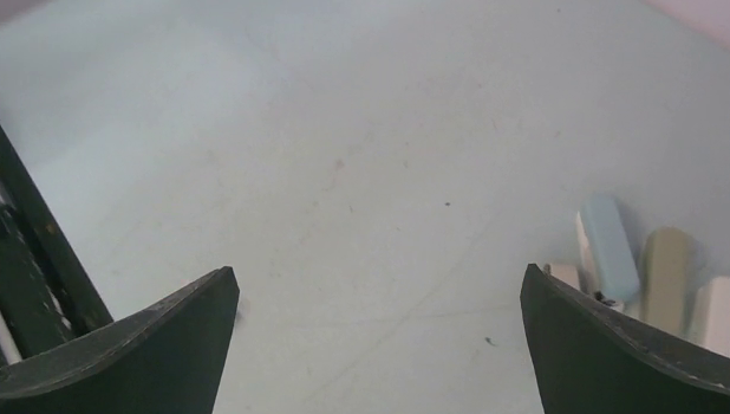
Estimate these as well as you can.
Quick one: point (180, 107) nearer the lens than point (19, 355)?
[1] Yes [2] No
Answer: 2
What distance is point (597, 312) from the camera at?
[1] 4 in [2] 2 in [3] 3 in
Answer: 1
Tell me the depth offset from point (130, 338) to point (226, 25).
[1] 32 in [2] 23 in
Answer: 2
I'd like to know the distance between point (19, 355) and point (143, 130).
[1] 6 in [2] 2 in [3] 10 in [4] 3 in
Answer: 3
